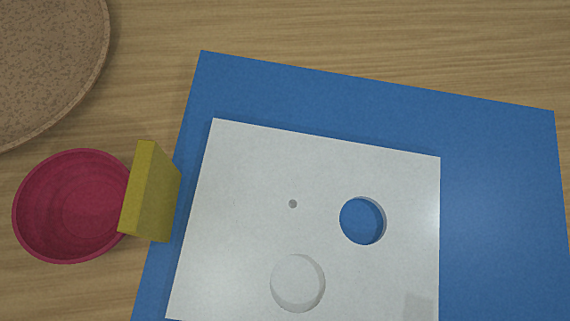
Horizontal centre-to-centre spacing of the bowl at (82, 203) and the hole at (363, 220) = 22.2 centimeters
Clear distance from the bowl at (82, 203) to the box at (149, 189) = 1.1 centimeters
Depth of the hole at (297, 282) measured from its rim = 0.5 centimeters
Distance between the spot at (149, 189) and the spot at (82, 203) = 10.1 centimeters
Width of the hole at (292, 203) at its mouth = 0.7 centimeters
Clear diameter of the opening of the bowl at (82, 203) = 8.0 centimeters
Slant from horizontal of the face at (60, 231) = 38 degrees
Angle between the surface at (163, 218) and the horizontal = 90 degrees
